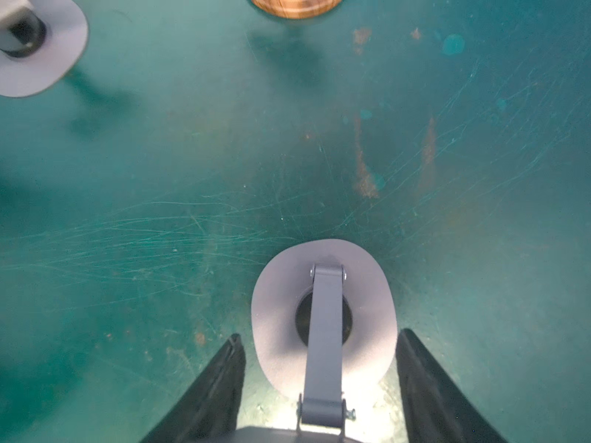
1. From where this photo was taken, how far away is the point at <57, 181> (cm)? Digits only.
17.4
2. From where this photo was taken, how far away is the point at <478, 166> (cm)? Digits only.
15.7
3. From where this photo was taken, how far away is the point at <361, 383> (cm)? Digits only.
14.6
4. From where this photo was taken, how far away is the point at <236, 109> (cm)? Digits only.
17.2
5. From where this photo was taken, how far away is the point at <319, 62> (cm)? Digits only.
17.2
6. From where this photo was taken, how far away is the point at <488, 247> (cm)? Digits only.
15.1
